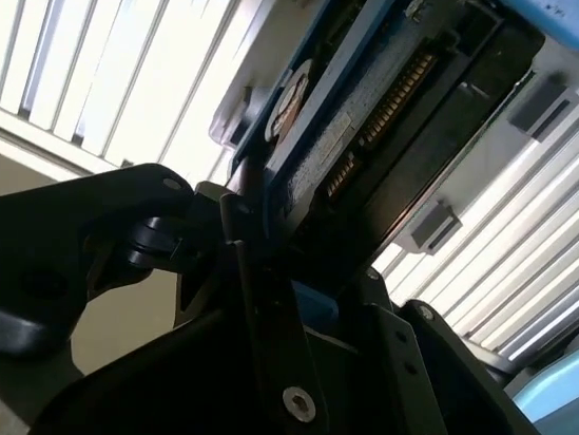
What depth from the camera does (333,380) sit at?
0.09 metres

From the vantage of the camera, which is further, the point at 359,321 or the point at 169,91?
the point at 169,91

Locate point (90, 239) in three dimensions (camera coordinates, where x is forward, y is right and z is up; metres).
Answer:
(0.086, -0.042, -0.005)

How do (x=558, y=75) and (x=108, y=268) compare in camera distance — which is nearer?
(x=108, y=268)

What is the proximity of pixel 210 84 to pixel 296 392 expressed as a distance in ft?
0.87

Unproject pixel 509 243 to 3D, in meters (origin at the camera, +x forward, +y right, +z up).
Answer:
(0.367, 0.190, -0.022)

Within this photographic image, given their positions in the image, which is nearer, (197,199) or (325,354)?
(325,354)

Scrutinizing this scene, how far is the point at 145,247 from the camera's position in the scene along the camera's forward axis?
10.4 centimetres

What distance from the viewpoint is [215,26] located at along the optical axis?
277 millimetres

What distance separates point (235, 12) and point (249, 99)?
5.7 centimetres

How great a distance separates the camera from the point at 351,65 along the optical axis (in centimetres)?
12.5

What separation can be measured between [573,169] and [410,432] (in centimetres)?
33.7

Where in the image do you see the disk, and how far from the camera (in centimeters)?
[377, 127], 10.4 centimeters

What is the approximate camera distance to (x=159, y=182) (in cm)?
10.7

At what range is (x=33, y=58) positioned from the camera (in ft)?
0.94

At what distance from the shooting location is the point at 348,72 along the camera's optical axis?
126mm

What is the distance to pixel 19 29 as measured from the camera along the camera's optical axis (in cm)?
27.6

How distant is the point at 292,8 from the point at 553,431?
0.48 m
